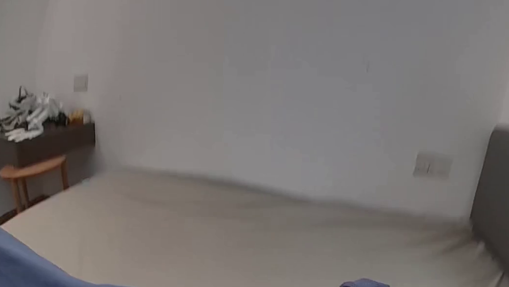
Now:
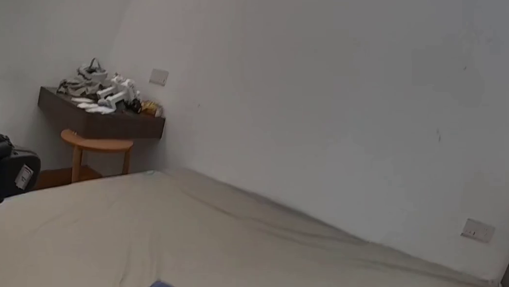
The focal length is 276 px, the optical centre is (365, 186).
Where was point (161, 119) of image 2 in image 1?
[91, 124]
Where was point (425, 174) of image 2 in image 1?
[359, 113]
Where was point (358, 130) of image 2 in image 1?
[277, 80]
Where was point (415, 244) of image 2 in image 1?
[365, 192]
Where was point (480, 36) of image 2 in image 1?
out of view
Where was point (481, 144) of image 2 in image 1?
[418, 69]
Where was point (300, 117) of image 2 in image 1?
[215, 82]
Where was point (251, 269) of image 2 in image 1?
[171, 257]
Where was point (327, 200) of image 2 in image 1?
[261, 163]
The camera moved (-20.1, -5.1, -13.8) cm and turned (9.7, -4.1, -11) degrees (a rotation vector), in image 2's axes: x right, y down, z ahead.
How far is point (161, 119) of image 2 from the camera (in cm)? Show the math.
Match in image 1: (91, 124)
Lens distortion: too large to triangulate
Depth ≈ 142.3 cm
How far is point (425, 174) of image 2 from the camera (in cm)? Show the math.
Match in image 1: (359, 113)
Lens distortion: small
With the camera's turn undone = (359, 113) rotated by (-9.7, 4.1, 11) degrees = (388, 163)
Disparity in x = 388 − 425 = -37 px
Pixels from centre = 388 − 365 = 23 px
Depth = (focal length × move right − pixels from centre × move ahead) / disparity = (276 × (-20.1) − 23 × (-13.8)) / (-37) = (-5547.6 − (-317.4)) / (-37) = -5230.2 / (-37) = 141.4 cm
